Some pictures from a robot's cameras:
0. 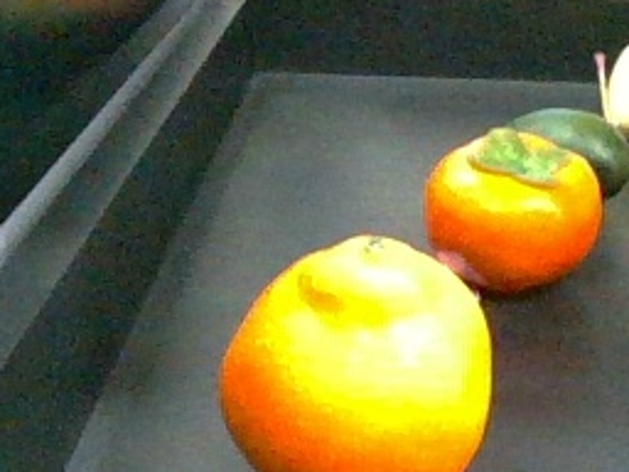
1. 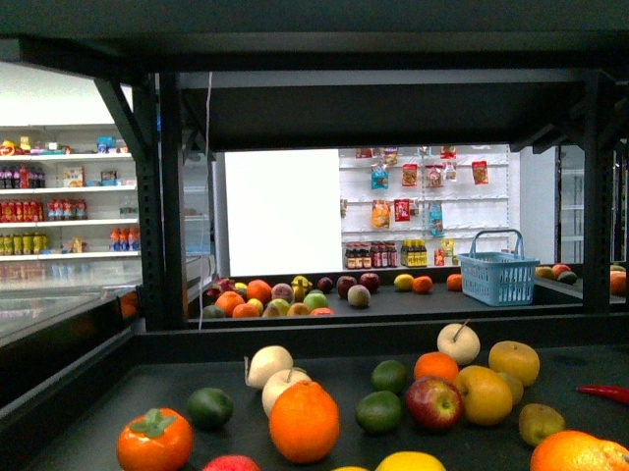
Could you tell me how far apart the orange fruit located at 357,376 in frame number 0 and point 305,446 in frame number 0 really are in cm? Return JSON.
{"answer_cm": 2.8}
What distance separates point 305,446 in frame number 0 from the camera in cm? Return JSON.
{"answer_cm": 30.8}
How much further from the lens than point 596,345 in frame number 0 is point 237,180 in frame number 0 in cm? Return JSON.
{"answer_cm": 20.5}
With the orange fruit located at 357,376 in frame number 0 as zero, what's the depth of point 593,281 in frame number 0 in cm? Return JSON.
{"answer_cm": 21.7}
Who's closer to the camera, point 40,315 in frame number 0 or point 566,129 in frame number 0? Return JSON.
{"answer": "point 40,315 in frame number 0"}
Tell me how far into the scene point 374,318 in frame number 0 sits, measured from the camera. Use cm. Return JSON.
{"answer_cm": 31.0}
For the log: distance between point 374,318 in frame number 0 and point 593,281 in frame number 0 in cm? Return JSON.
{"answer_cm": 24.9}
